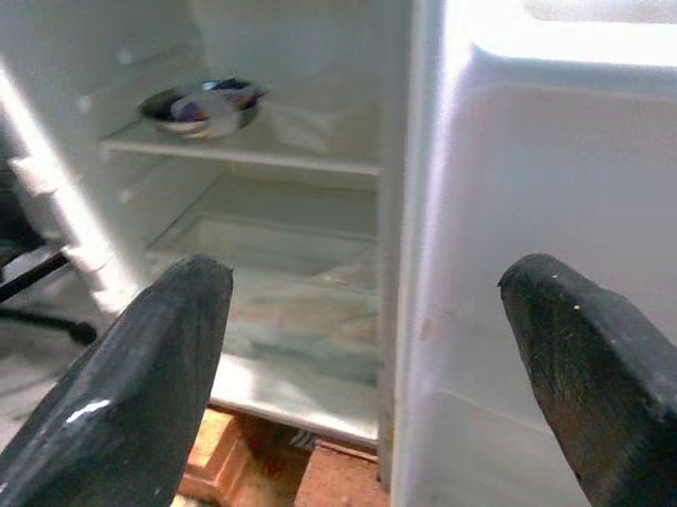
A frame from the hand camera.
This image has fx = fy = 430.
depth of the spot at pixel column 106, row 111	54 centimeters
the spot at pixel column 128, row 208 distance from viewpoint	59 centimeters
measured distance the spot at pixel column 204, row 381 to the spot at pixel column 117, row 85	57 centimeters
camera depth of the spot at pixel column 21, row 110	44 centimeters
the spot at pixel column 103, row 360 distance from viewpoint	6 centimeters
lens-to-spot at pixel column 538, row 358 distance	9 centimeters
